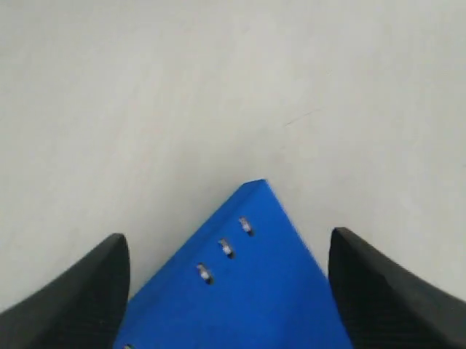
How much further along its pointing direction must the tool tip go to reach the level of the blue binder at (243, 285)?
74 mm.

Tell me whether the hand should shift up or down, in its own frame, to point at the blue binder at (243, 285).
Down.

